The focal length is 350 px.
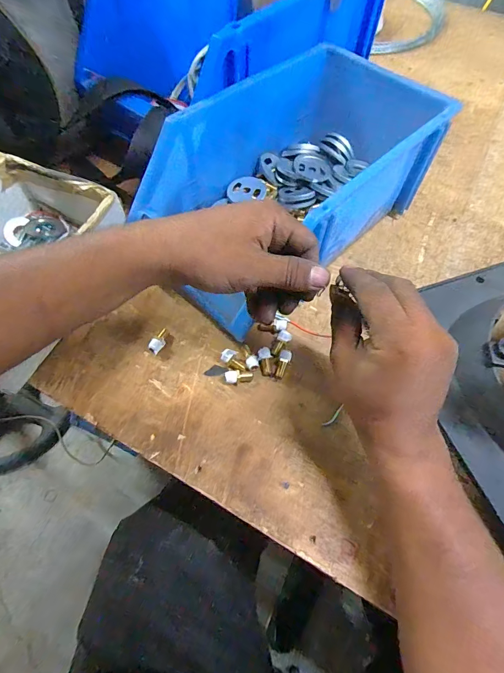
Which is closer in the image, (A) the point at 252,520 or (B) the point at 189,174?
(A) the point at 252,520

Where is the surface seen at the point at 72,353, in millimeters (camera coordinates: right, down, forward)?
(-184, 17, 361)

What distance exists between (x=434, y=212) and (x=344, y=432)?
0.342m

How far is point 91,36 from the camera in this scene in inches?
16.45

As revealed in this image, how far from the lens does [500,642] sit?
207 mm

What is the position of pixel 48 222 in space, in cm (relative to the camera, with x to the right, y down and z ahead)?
(-24.9, -13.9, 43.1)

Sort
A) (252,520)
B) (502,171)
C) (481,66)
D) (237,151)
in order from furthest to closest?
(481,66) > (502,171) > (237,151) > (252,520)

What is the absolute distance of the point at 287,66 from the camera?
0.409 m

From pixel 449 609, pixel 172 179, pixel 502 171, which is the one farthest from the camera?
pixel 502 171

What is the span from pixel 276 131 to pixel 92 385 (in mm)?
393

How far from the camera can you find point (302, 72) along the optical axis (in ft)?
1.420

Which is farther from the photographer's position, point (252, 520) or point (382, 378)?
point (252, 520)

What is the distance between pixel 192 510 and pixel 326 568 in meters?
0.209

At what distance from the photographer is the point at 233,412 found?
34.0 cm

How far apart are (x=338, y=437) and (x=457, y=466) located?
0.336 feet

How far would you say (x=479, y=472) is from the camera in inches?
11.86

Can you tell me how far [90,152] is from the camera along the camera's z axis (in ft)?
1.636

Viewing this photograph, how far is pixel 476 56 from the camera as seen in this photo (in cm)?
72.9

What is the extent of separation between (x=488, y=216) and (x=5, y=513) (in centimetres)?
135.7

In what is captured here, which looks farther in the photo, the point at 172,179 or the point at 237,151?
the point at 237,151

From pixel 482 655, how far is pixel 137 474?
3.340ft

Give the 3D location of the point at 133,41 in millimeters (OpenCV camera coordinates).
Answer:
(-154, -384, 458)

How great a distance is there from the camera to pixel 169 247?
22.4 centimetres
